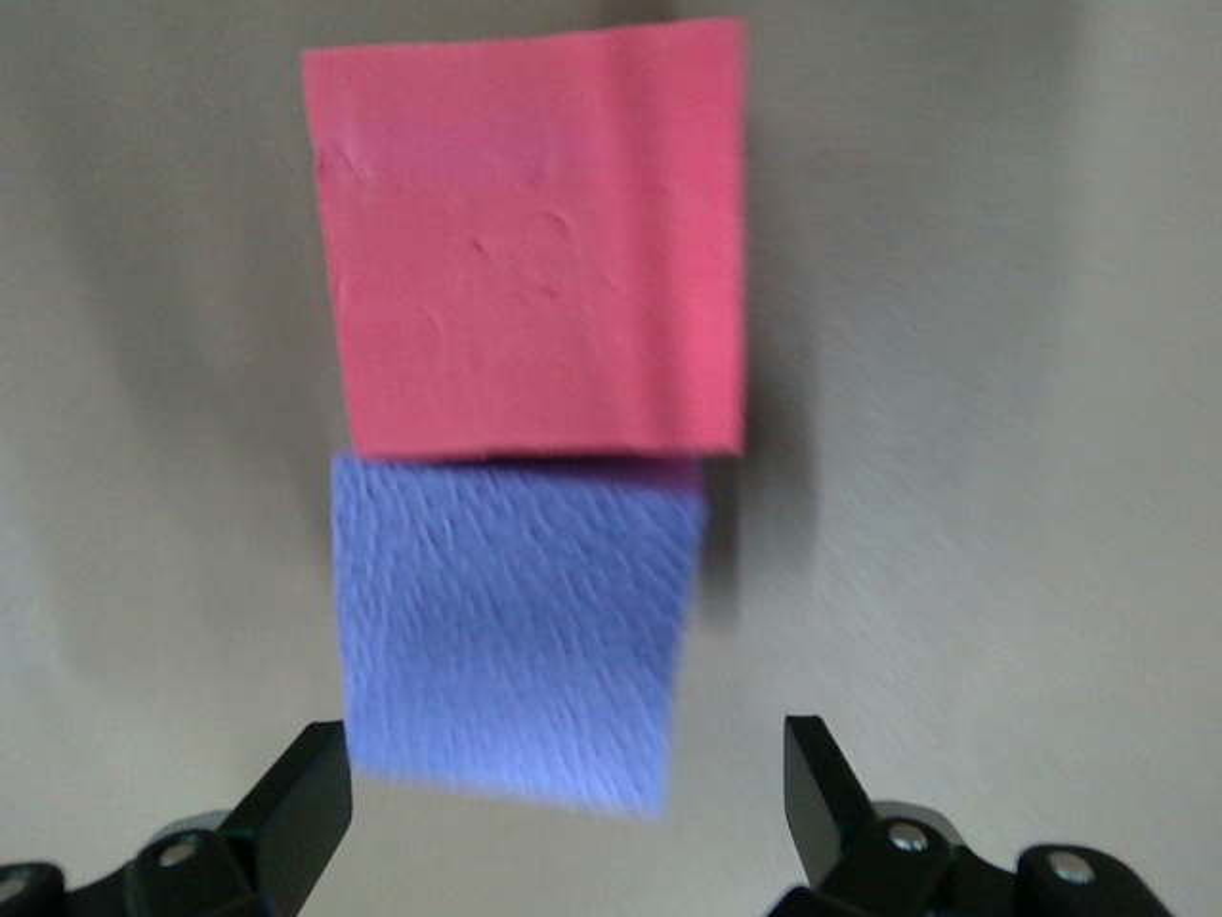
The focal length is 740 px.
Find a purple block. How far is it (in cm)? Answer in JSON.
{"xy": [512, 633], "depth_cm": 11.6}
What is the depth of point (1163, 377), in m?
0.162
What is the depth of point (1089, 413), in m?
0.166
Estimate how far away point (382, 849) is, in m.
0.216
